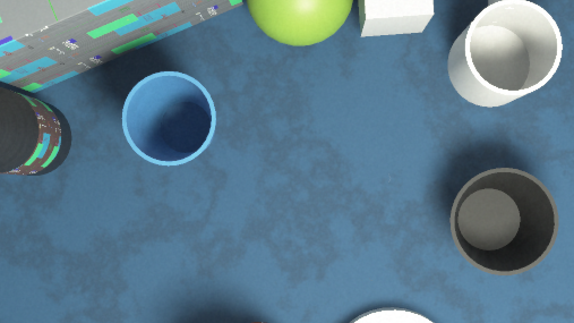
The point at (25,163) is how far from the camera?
85.5 cm
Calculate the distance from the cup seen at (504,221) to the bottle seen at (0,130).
39.7 cm
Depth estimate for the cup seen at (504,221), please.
95.1 cm
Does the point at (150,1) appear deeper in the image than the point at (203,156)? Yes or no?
no
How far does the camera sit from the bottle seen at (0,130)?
79.3 cm
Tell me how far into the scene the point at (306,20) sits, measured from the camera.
89.4 cm
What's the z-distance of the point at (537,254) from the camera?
88.1 cm
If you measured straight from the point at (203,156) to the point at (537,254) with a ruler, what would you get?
27.0 cm
